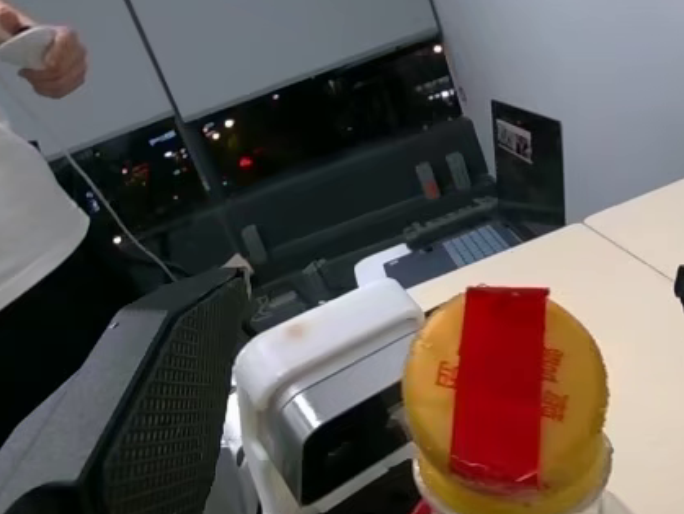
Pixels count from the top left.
d_depth(the point at (485, 230), the point at (493, 310)): 980 mm
distance camera to the point at (497, 372): 88 mm
farther object (the point at (585, 451) | the point at (498, 225)): the point at (498, 225)
farther one between the point at (616, 261) and the point at (33, 173): the point at (33, 173)
point-to-point distance the point at (498, 225)–the point at (497, 372): 1008 mm
